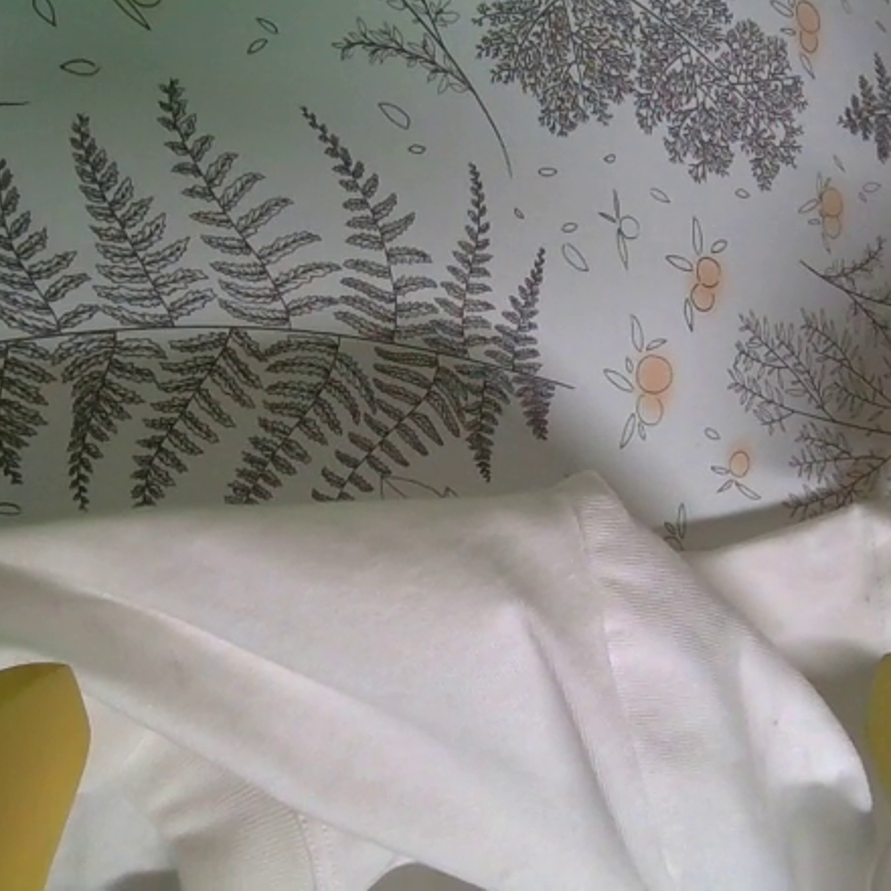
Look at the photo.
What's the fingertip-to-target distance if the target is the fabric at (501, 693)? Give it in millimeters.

61 millimeters in a straight line.

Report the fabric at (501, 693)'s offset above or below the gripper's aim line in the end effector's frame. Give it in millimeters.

The gripper should go 44 millimeters down.

